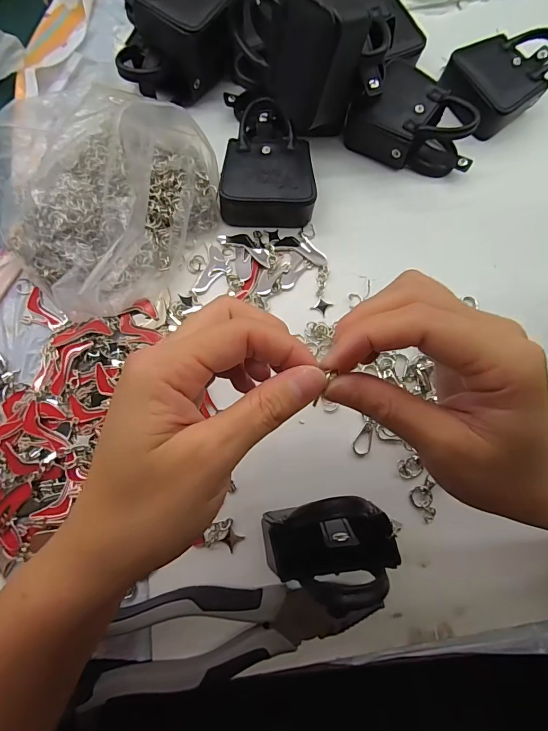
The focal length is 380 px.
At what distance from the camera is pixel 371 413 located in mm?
159

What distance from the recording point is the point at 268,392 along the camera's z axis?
152 millimetres

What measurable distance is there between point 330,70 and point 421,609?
374 mm

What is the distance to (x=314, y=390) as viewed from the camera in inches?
6.11

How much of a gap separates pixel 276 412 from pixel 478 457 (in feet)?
0.267

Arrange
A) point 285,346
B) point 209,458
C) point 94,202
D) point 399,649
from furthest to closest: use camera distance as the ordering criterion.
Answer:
point 94,202
point 399,649
point 285,346
point 209,458

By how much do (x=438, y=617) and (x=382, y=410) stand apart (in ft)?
0.635

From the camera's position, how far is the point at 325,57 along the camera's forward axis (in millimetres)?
258

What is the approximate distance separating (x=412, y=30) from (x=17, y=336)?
1.395 feet

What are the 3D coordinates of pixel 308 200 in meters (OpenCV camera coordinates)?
(0.027, -0.130, 0.303)

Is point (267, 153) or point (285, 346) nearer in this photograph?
point (285, 346)

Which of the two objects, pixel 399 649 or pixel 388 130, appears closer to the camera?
pixel 399 649

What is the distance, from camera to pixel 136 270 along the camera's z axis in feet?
1.003

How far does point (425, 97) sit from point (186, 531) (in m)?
0.374

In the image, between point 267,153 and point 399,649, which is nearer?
point 399,649

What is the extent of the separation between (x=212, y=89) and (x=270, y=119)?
6.6cm

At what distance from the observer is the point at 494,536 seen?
0.268 meters

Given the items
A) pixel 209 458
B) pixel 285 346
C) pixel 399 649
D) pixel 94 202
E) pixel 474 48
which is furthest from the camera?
pixel 474 48

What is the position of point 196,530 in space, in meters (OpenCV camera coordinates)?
(-0.029, 0.061, 0.142)

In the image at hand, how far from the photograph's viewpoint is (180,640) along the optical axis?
254 mm

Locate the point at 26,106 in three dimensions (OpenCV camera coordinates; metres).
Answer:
(-0.216, -0.226, 0.334)

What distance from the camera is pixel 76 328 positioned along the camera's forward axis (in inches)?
11.94

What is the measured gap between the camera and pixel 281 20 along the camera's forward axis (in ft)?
0.875
